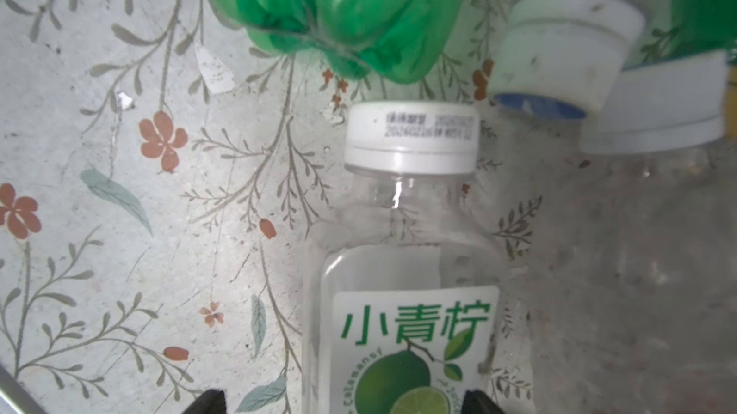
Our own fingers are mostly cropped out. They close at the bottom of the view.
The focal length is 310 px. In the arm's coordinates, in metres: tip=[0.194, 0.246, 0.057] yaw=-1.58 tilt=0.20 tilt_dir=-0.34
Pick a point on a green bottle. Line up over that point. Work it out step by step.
Green bottle: pixel (372, 10)
Spot straight below the gripper: (341, 402)
Error right in the image ~ 0.006 m
Error up in the image ~ 0.096 m
Image right, in the arm's axes = (cos(yaw), sin(yaw)) = (cos(-1.58), sin(-1.58)) = (-0.009, -1.000)
Image up, in the arm's axes = (-sin(yaw), cos(yaw)) = (1.000, -0.009)
Move = error right * image right + error up * image up = 0.006 * (-0.009, -1.000) + 0.096 * (1.000, -0.009) = (0.096, -0.007) m
New position = tip + move = (0.194, 0.246) + (0.096, -0.007) = (0.290, 0.239) m
Distance to move = sqrt(0.096**2 + (-0.007)**2) = 0.096 m
Lined up already (within 0.02 m)? 0.096 >= 0.02, so no
